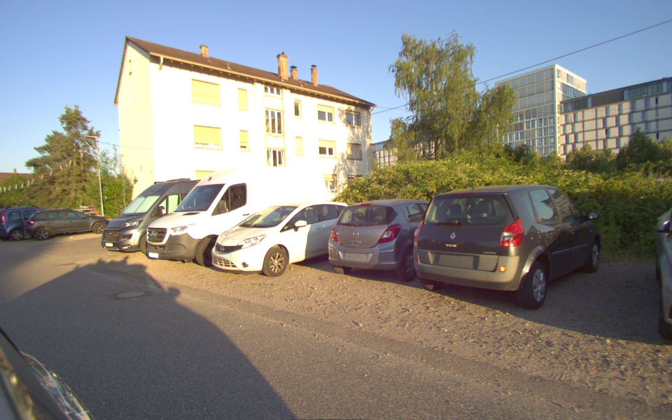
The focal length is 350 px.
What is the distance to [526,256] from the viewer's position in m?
4.27

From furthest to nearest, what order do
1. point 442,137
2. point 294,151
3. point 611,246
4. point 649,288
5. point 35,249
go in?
point 294,151
point 442,137
point 35,249
point 611,246
point 649,288

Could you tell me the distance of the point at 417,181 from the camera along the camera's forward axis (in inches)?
486

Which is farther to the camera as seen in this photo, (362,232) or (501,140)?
(501,140)

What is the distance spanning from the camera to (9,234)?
1922cm

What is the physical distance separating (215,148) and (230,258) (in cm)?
1726

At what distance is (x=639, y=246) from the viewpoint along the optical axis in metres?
7.65

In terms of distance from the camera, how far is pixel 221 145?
22759mm

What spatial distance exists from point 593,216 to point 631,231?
340 centimetres

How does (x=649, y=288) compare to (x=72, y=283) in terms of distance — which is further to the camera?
(x=72, y=283)

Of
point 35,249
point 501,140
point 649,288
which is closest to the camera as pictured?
point 649,288

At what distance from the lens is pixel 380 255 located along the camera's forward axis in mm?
6092

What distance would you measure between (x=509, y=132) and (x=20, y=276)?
69.6 feet

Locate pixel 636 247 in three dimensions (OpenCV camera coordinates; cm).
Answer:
(650, 80, 741)

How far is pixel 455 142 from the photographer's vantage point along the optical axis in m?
20.3

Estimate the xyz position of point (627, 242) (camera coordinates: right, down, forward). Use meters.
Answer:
(6.56, 0.73, 7.72)

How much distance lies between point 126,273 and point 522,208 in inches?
349

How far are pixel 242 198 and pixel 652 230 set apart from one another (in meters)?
9.71

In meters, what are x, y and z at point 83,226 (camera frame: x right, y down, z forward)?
(-14.14, 0.97, 19.95)

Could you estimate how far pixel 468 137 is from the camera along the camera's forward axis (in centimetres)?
2025

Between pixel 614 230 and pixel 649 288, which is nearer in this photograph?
pixel 649 288

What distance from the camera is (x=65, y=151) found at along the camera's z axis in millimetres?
58718

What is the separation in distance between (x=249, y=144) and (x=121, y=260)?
47.0ft
